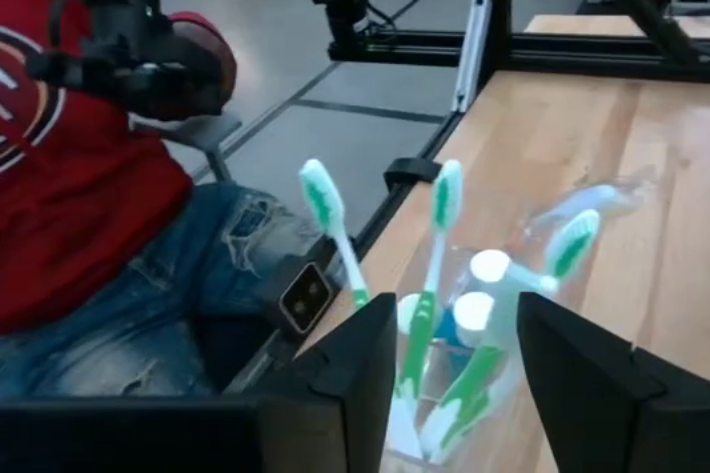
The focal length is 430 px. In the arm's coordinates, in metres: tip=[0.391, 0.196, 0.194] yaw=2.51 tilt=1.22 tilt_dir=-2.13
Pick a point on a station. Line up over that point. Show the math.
Station: at (473, 333)
Where the gripper would land: below the picture
Error right in the picture: about 0.001 m
Error up in the picture: about 0.058 m
Picture right, in the arm's axes = (cos(yaw), sin(yaw)) = (cos(2.51), sin(2.51)) = (-0.807, 0.590)
Picture up, in the arm's axes = (-sin(yaw), cos(yaw)) = (-0.590, -0.807)
Move = error right * picture right + error up * picture up = 0.001 * (-0.807, 0.590) + 0.058 * (-0.590, -0.807) = (-0.035, -0.046) m
Target = tip + move = (0.391, 0.196) + (-0.035, -0.046) = (0.356, 0.150) m
Distance to move = sqrt((-0.035)^2 + (-0.046)^2) = 0.058 m
Lined up to begin with (within 0.02 m)? 0.058 >= 0.02, so no
